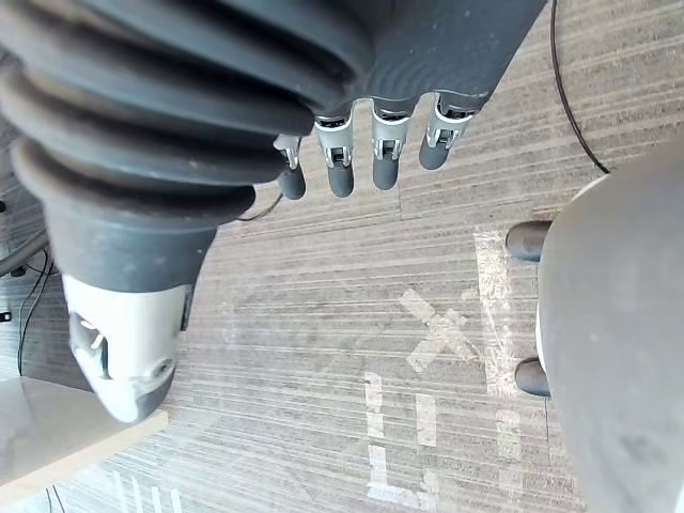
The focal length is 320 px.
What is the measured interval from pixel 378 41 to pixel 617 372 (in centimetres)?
16.4

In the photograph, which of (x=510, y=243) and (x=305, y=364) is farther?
(x=305, y=364)

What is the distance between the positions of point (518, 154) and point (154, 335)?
61.4 centimetres

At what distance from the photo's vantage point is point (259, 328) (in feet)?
2.733

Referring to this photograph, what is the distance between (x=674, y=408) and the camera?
0.374ft

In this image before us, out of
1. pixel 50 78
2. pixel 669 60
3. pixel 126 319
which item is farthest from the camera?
pixel 669 60

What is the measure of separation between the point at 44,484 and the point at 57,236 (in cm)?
105.0

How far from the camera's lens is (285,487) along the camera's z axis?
33.00 inches

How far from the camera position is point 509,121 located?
1.788 feet

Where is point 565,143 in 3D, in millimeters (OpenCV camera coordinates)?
(373, -202, 517)

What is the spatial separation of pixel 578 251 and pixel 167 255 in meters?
0.196

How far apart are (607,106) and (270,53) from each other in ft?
2.120

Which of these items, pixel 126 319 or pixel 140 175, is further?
pixel 126 319

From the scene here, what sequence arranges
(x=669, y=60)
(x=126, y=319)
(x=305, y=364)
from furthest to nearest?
(x=305, y=364) → (x=669, y=60) → (x=126, y=319)

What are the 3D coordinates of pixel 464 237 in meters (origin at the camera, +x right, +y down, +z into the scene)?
(0.239, -0.058, 0.591)

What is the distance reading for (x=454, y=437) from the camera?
0.631 m

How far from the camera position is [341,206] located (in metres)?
0.693

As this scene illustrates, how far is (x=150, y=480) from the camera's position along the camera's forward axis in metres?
1.124

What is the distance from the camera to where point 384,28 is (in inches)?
2.47

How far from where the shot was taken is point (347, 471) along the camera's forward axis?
29.45 inches

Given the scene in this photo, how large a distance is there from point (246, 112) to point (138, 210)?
0.033 meters

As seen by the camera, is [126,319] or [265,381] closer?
[126,319]

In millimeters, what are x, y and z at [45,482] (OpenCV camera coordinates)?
(-688, 509, 757)
